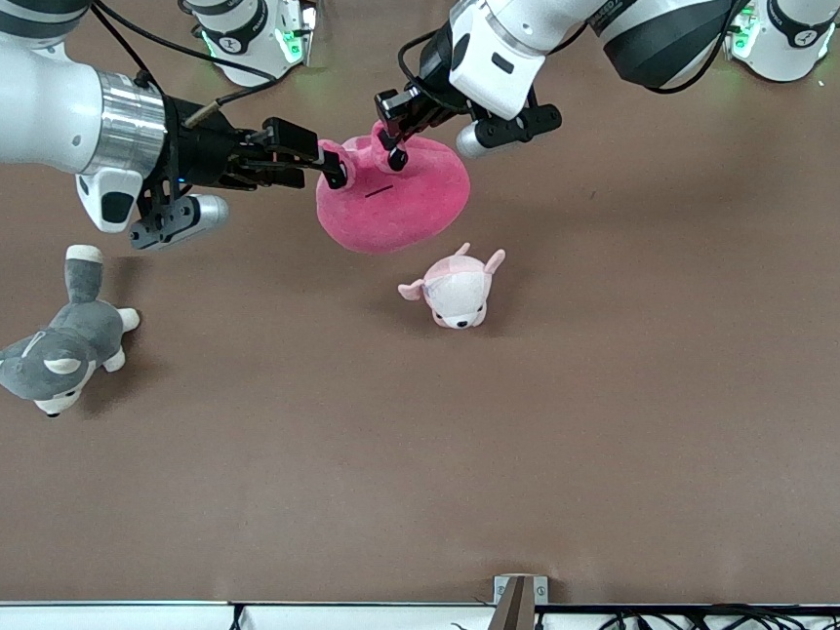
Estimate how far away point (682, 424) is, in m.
1.05
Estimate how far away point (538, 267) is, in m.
1.15
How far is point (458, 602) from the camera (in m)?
0.96
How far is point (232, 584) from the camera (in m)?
0.97
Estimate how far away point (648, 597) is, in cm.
95.8
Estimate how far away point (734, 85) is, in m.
1.28
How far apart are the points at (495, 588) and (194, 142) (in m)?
0.75
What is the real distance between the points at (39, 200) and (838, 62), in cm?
157.0
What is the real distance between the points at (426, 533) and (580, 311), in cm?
43.8
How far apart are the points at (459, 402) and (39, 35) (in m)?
0.75
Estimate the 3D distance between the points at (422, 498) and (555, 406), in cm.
25.7
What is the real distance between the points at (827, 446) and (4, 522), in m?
1.31
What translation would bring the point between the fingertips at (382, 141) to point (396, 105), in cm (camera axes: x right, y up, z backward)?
3.4, 1.2, 10.3
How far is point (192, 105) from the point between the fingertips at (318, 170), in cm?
15.8
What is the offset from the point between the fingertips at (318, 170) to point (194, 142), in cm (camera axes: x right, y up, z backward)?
-6.1, -0.2, 14.9
